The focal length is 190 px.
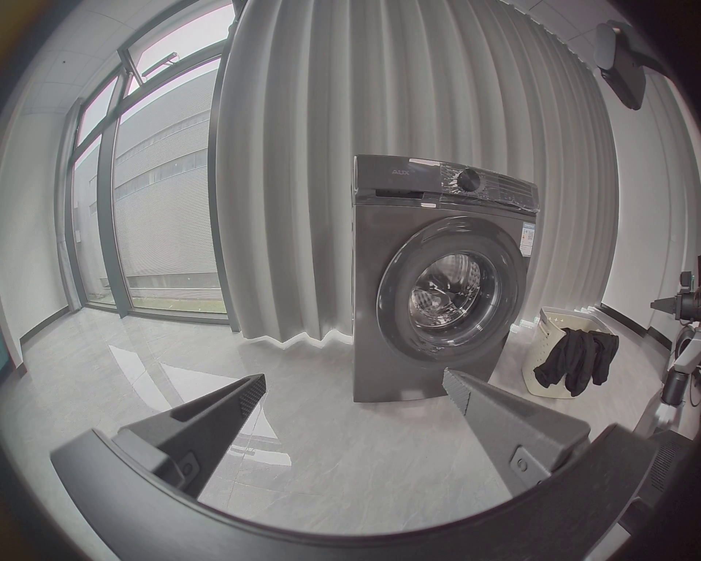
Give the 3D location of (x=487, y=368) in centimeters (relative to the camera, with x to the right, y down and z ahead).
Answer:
(56.5, 36.0, 62.6)

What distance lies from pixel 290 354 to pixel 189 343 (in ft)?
2.380

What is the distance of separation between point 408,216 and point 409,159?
0.145 meters

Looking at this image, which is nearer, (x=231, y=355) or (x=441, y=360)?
(x=441, y=360)

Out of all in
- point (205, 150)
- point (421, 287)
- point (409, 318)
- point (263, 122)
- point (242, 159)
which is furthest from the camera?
point (205, 150)

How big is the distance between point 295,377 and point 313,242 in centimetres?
64.8

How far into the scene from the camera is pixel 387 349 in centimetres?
57.7

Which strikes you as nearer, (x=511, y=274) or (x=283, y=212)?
(x=511, y=274)

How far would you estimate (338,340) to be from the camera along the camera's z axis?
1.107m

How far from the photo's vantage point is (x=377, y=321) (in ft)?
1.687

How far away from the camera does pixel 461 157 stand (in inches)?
30.88

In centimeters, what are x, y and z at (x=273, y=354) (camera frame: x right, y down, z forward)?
(-42.5, 41.0, 97.5)

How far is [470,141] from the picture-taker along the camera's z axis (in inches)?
28.29

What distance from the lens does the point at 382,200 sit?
438 millimetres

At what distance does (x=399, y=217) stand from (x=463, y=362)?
0.515 meters

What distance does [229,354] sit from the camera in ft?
3.058

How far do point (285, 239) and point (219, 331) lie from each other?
2.802ft

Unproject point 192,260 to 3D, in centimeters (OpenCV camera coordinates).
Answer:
(-115.9, -14.4, 114.6)

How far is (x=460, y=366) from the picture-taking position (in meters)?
0.609

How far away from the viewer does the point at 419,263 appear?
1.513 ft

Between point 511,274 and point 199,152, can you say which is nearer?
point 511,274

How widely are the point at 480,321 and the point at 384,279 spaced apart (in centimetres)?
37.6

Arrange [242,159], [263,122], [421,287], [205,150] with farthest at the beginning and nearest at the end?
[205,150] → [242,159] → [263,122] → [421,287]
